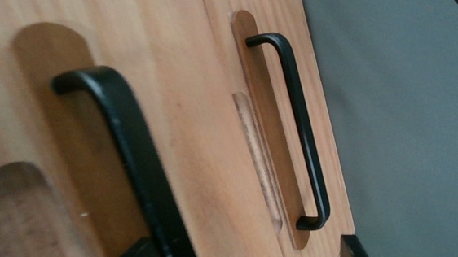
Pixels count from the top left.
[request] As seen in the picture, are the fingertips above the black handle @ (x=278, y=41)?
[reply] no
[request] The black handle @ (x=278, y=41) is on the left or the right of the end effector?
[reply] right
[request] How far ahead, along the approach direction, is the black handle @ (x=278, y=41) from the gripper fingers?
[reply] 96 mm
